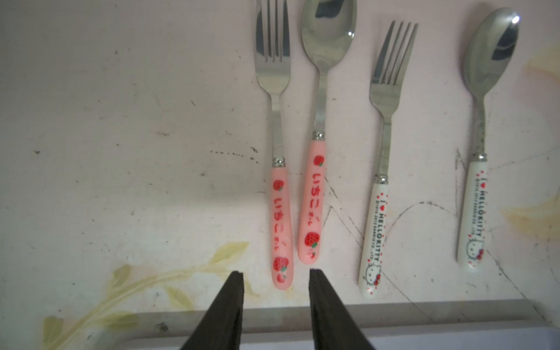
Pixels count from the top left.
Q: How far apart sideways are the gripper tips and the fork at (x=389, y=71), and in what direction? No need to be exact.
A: 0.08 m right.
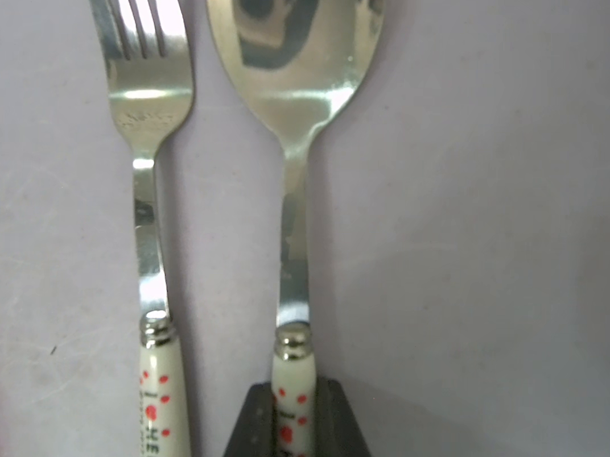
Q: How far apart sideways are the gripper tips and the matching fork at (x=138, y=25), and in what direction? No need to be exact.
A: 0.04 m left.
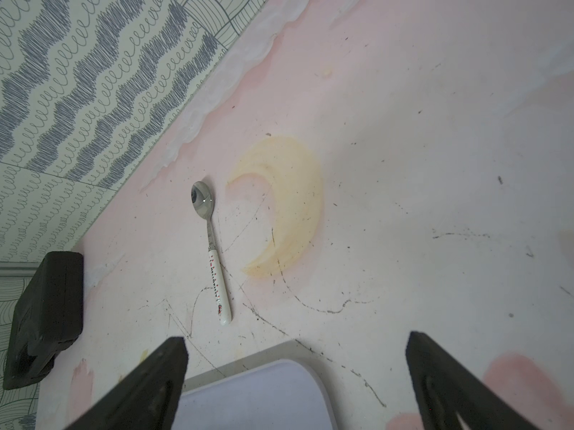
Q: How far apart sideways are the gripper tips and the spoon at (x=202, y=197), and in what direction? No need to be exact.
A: 0.12 m left.
